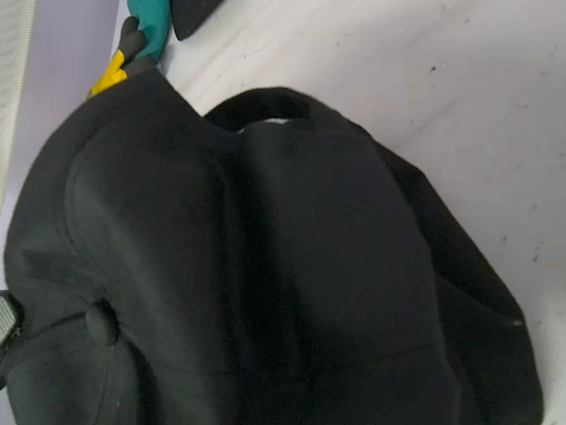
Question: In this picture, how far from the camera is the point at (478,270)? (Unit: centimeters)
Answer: 19.6

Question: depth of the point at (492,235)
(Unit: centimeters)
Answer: 20.4

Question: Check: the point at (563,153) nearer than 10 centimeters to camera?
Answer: no

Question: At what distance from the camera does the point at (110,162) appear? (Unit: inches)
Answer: 4.1

